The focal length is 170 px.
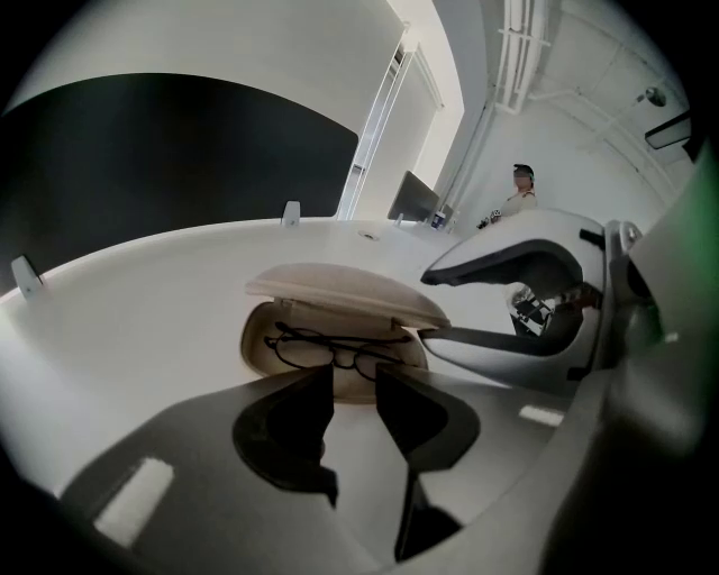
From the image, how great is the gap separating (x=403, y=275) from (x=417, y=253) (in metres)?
0.220

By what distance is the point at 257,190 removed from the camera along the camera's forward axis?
0.270 metres

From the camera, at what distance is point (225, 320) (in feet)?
0.472

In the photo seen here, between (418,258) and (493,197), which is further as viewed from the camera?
(493,197)

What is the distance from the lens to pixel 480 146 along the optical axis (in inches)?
74.87

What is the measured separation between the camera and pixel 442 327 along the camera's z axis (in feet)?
0.320

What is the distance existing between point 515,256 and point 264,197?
14.94 inches

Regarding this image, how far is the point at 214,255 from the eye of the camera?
0.208 metres

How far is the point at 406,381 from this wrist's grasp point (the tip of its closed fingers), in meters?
0.040

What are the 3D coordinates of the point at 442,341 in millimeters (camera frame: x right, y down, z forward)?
(48, 32, 87)

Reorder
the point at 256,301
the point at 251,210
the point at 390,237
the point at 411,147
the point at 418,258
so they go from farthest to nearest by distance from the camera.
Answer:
the point at 411,147 > the point at 390,237 > the point at 418,258 > the point at 251,210 > the point at 256,301

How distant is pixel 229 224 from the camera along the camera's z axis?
0.884ft

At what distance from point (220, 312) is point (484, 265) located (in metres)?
0.226

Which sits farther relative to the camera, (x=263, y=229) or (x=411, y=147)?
(x=411, y=147)

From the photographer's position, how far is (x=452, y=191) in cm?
207.4

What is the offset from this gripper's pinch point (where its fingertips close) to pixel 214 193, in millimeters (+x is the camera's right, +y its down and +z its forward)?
(-246, -204, 102)

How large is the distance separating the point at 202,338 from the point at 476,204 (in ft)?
10.759

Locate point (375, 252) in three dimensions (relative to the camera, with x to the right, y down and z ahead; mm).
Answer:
(46, -80, 413)

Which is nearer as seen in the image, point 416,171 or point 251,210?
point 251,210

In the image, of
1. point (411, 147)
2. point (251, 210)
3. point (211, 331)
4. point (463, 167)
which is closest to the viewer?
point (211, 331)

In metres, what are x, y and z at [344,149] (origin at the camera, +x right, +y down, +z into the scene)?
(-0.032, -0.333, 0.355)

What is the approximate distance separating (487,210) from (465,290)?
2.807 metres

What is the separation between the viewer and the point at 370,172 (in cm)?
84.2

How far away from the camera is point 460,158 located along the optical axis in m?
1.694

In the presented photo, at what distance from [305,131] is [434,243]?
2.388 feet

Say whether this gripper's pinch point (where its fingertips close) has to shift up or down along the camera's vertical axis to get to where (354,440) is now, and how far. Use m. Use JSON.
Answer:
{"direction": "down", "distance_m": 0.068}

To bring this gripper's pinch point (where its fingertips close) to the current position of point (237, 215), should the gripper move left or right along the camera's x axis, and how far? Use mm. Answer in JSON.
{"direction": "left", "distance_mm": 234}
